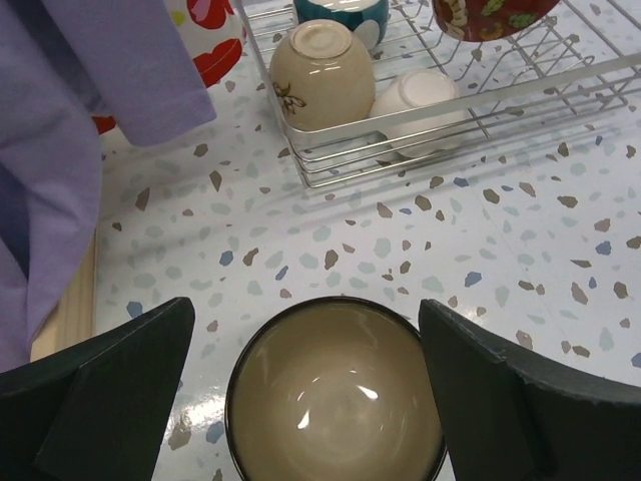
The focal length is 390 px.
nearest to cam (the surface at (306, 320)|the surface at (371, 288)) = surface at (306, 320)
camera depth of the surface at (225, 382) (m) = 0.31
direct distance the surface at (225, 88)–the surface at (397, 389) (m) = 0.39
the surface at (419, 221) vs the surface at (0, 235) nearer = surface at (0, 235)
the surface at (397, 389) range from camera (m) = 0.25
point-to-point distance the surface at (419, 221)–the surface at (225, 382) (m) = 0.23
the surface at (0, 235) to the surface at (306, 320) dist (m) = 0.21
